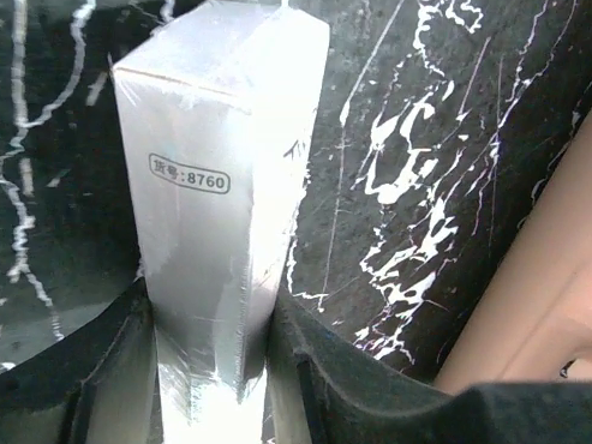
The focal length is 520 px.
Tell me the distance from the viewpoint to the spot at (584,255). Answer: 196 millimetres
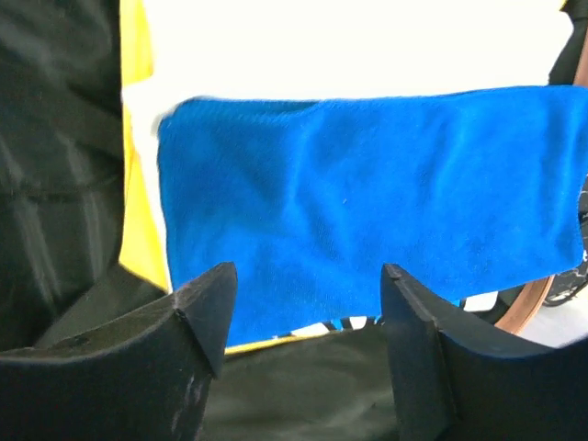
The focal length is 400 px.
Tell me the distance from the viewpoint to the spot at (296,22). Answer: 194 millimetres
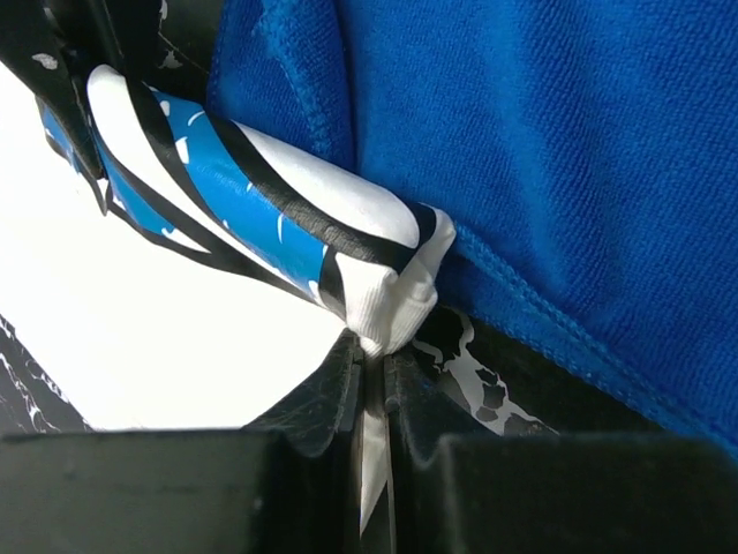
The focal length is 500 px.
Tell me the distance from the viewpoint to the spot at (80,61). Answer: 135 millimetres
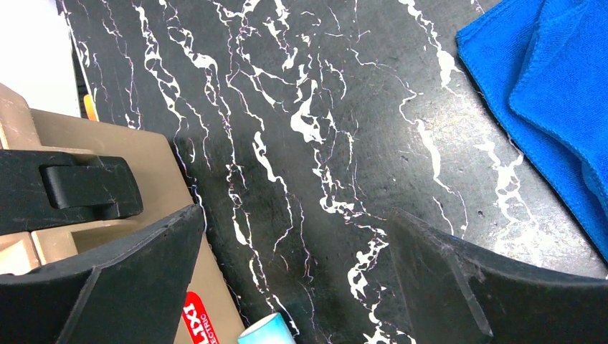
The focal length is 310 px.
Tell me the distance from the viewpoint to the spot at (308,329). Answer: 291 millimetres
